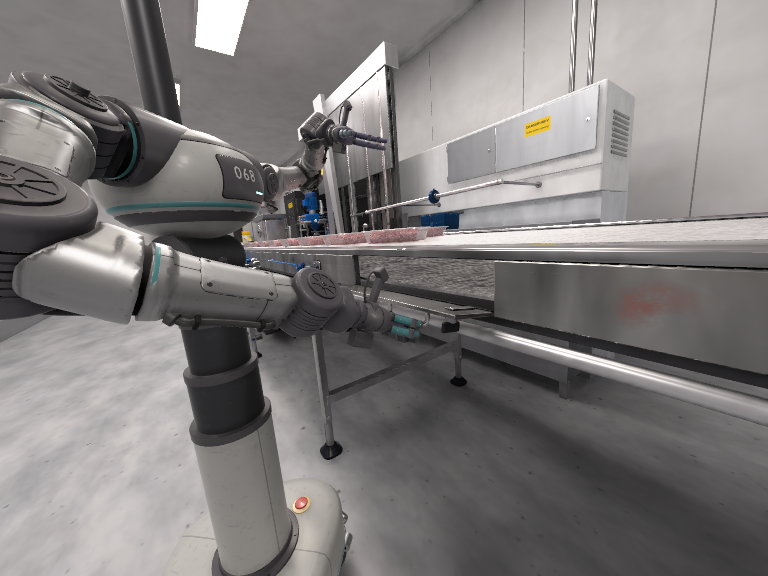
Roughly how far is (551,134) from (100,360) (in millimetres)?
4034

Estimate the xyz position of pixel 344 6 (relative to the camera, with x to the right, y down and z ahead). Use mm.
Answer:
(-376, -2681, 2702)

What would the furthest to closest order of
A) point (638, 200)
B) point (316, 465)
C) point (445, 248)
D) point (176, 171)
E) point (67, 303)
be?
point (638, 200), point (316, 465), point (445, 248), point (176, 171), point (67, 303)

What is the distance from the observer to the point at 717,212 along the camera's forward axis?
178.4 cm

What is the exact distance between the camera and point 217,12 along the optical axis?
8.475 feet

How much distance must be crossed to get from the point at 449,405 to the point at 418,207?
1732 millimetres

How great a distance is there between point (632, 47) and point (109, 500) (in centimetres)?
386.0

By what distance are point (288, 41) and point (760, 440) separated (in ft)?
15.288

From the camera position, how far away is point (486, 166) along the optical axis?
6.466ft

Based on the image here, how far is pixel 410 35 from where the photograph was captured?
3.172 metres

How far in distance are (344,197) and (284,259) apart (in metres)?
1.625

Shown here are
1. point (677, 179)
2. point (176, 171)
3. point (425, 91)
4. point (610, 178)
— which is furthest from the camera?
point (425, 91)

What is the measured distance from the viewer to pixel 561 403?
150.6 cm

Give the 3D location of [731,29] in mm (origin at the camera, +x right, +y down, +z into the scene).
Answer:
(1994, -1483, 1628)

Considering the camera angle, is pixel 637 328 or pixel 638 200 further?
pixel 638 200

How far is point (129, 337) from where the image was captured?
3.281 meters

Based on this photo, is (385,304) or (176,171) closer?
(176,171)

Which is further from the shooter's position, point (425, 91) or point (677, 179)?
point (425, 91)

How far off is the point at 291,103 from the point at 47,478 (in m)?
5.010

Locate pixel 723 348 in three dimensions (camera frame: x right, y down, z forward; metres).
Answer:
(0.351, 0.063, 0.294)

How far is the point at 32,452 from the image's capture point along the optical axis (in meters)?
1.442

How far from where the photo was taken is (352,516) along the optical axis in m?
0.986

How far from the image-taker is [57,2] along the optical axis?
2.426m
